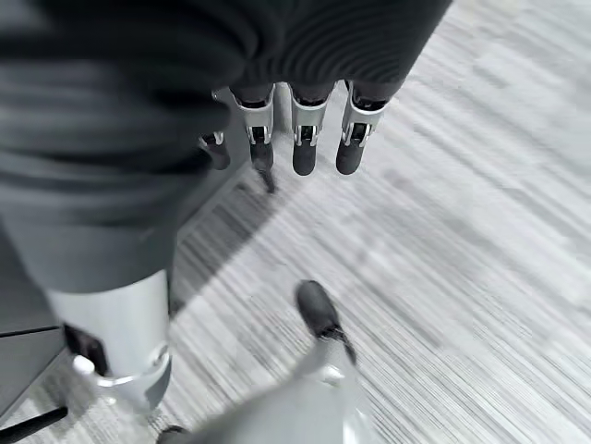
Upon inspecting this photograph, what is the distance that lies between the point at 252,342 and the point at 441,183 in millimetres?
502

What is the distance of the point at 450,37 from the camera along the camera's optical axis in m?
0.678

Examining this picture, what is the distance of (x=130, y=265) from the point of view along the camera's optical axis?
73 mm

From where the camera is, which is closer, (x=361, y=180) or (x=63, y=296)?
(x=63, y=296)

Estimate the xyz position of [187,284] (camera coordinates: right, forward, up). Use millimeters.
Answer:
(-197, 619, -104)

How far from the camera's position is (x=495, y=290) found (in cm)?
54.6

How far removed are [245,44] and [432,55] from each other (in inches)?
31.61

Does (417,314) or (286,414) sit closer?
(286,414)

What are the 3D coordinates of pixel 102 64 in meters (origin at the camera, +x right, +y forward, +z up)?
(-0.025, 0.041, 0.024)

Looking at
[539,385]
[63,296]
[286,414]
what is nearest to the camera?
[63,296]

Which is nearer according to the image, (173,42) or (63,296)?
(173,42)

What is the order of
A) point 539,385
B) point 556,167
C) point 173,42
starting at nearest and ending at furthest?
point 173,42 → point 539,385 → point 556,167

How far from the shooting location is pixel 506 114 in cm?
62.3

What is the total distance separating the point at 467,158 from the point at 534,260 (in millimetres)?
232

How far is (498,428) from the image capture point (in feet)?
1.634

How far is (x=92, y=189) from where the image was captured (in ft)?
0.175

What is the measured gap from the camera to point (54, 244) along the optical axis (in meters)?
0.065

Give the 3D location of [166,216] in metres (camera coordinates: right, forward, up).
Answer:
(-0.025, 0.063, 0.004)

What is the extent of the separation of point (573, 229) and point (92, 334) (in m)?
0.771

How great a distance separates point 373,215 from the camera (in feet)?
1.990

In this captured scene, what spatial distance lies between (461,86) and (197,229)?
2.168 ft

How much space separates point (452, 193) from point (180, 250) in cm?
58.2

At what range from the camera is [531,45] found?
0.652 m
